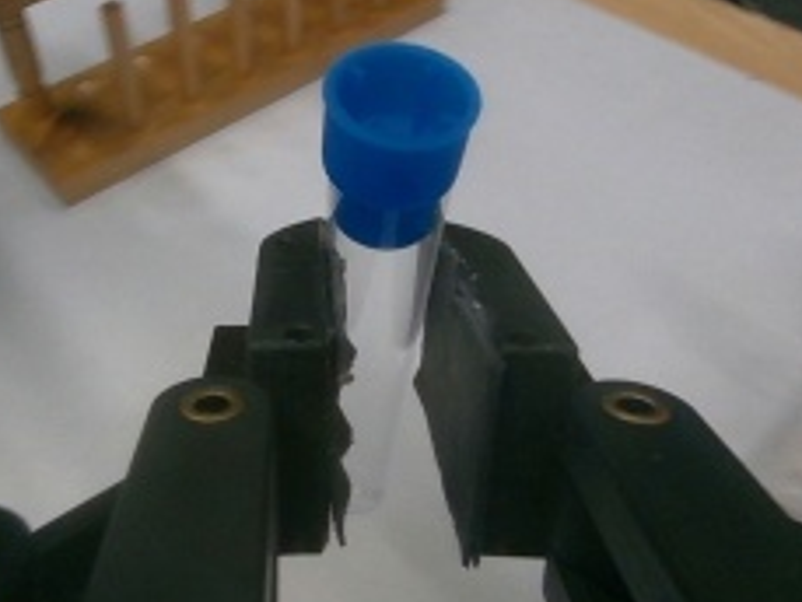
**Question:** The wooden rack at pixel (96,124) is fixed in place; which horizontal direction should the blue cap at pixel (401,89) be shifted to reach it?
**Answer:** left

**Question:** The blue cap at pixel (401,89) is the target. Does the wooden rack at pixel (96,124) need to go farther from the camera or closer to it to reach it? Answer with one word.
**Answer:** closer

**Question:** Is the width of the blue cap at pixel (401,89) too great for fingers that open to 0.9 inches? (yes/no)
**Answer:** no

